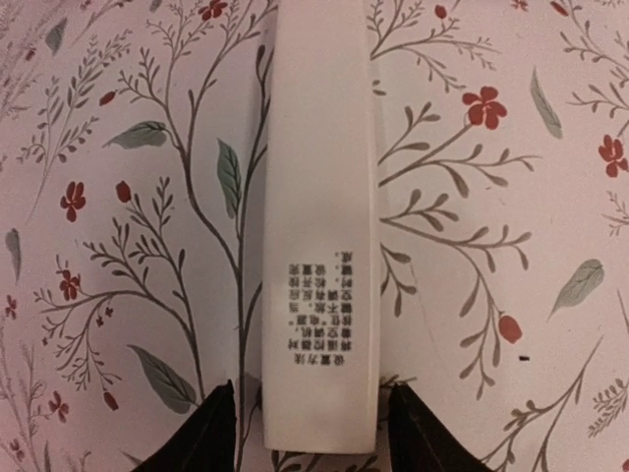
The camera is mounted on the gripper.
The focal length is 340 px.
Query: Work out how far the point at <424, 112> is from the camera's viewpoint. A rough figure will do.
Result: 0.11 metres
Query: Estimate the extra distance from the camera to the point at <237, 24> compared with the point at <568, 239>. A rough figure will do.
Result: 0.03 metres
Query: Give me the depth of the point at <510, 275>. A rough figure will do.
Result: 0.10 metres
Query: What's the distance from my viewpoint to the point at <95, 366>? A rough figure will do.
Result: 0.11 metres
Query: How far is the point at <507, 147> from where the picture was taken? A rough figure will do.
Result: 0.10 metres
